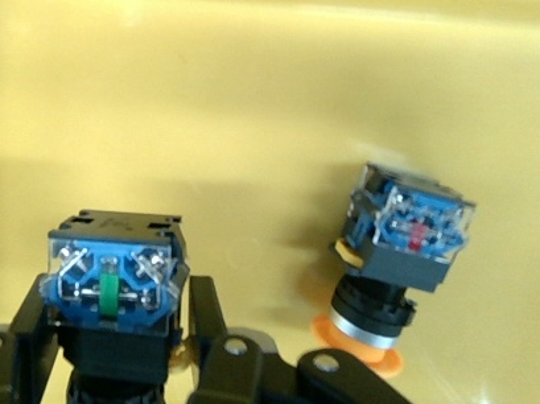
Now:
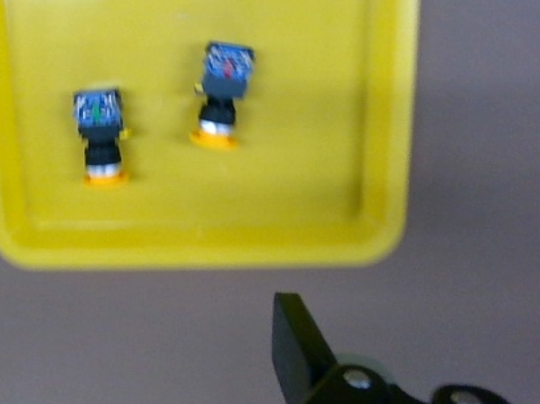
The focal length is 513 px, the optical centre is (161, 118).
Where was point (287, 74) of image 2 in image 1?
[490, 231]
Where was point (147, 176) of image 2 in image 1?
hidden
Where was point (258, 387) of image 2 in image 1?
out of view
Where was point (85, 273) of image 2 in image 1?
out of view
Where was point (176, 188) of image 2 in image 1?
hidden
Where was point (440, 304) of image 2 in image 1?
out of view
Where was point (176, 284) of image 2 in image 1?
out of view
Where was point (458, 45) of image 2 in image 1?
out of view
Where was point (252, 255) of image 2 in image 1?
out of view
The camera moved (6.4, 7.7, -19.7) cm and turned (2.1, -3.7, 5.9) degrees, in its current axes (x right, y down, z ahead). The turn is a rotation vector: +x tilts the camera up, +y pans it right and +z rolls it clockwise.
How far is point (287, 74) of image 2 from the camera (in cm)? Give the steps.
Same point in image 1: (490, 231)
Lens distortion: small
Corrected for the turn = (490, 231) rotated by (-2.1, 3.7, -5.9) degrees = (553, 218)
Parallax in x = 553 - 287 = 266 px
Pixels from centre = 553 - 161 = 392 px
Depth = (focal length * move right - pixels from centre * move ahead) / parallax = (513 * 6.4 - 392 * (-19.7)) / 266 = (3283.2 - (-7722.4)) / 266 = 11005.6 / 266 = 41.4 cm
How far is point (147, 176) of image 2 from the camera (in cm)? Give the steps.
Same point in image 1: hidden, so can't triangulate
Depth: about 43.1 cm
